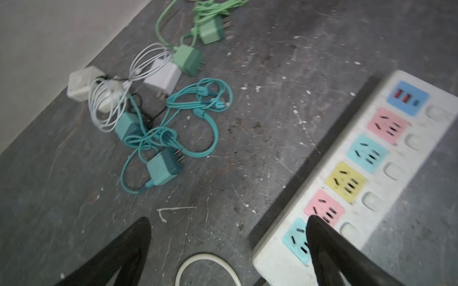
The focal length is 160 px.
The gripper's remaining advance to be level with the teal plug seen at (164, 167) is 143 millimeters.
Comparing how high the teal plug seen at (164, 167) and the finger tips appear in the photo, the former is higher.
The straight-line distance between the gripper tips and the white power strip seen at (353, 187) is 176 millimeters.
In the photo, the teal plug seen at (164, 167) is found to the left of the gripper.
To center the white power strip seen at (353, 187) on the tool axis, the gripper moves 149 millimeters right and 48 millimeters down.
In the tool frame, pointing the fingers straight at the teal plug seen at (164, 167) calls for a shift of 98 millimeters left and 66 millimeters down.
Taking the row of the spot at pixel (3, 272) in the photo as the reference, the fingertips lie above it.
